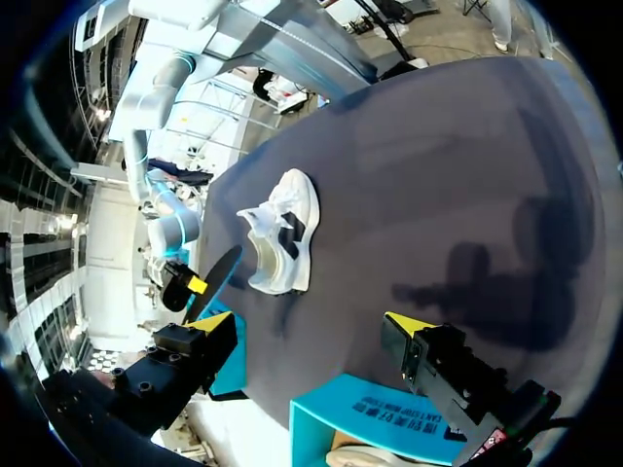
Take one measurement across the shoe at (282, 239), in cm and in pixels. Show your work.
Actual span ≈ 21.9 cm
Edge pixels: (274, 189), (291, 289)
Span in the image = √((291 - 274)² + (289 - 189)²) = 101 px
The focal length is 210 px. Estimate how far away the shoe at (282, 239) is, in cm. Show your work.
Depth = focal length · actual span / span in the image = 210 · 21.9 / 101 = 45.5 cm
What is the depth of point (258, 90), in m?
2.163
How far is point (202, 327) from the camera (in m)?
0.077
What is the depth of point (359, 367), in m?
0.329
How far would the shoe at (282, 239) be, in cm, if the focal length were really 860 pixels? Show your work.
Depth = focal length · actual span / span in the image = 860 · 21.9 / 101 = 186.5 cm
